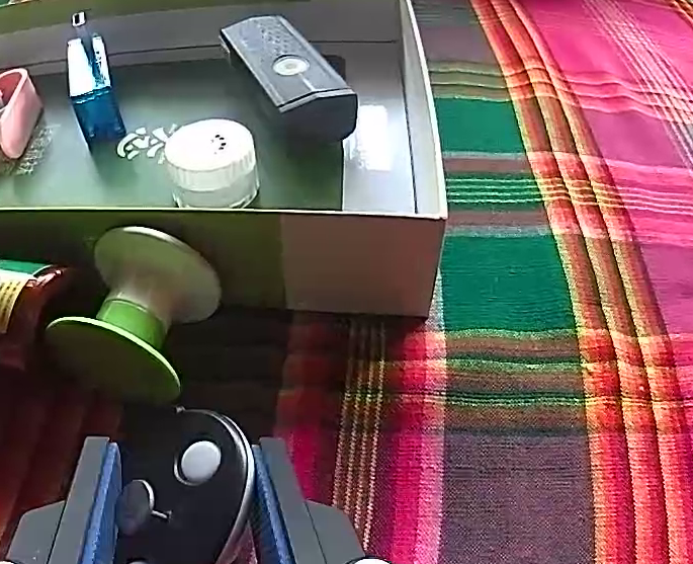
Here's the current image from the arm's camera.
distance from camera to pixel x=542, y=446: 13.8 cm
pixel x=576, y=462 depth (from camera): 13.6 cm
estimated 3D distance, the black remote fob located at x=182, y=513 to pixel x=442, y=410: 6.6 cm
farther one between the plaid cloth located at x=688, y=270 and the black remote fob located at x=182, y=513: the plaid cloth
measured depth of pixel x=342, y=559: 8.2 cm
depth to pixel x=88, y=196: 19.1 cm
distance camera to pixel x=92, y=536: 8.0 cm
